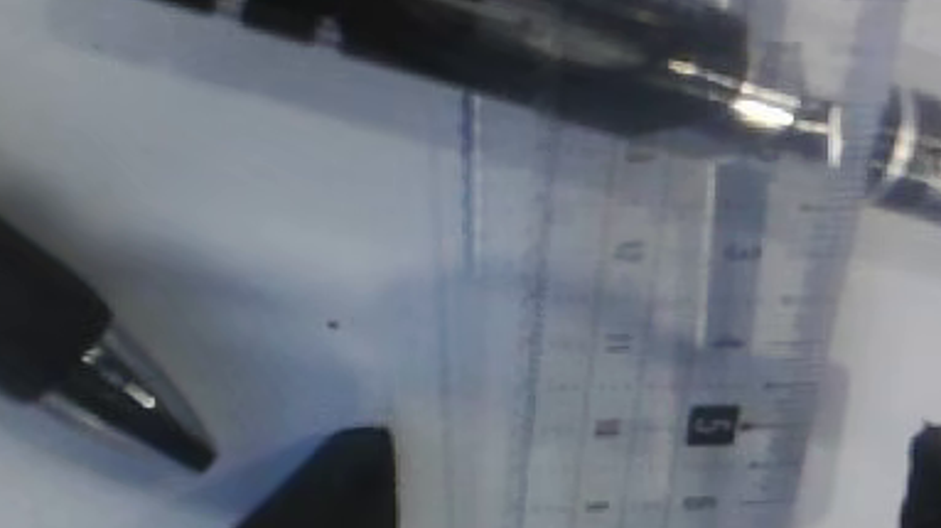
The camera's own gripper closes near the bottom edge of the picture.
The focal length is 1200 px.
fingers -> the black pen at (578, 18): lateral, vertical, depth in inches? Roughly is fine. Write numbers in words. left: zero inches, up: two inches and back: zero inches
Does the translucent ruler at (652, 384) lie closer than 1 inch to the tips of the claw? yes
